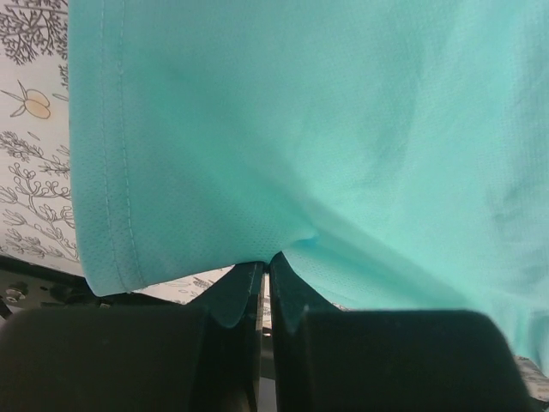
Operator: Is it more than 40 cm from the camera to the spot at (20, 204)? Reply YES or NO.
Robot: NO
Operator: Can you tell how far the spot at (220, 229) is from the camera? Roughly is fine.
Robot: 14 cm
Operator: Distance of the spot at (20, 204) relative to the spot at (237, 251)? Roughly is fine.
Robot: 16 cm
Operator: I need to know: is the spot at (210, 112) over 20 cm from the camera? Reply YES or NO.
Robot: NO
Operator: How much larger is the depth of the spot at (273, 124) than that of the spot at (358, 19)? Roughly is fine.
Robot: 3 cm
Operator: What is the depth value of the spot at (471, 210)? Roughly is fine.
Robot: 16 cm
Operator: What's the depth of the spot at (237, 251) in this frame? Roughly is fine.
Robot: 14 cm
